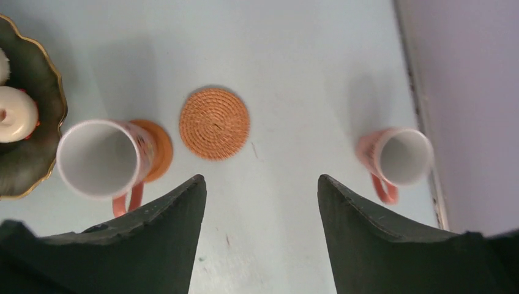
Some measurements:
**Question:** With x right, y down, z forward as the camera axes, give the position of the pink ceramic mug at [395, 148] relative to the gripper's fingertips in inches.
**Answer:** 6.9, -0.6, 7.6

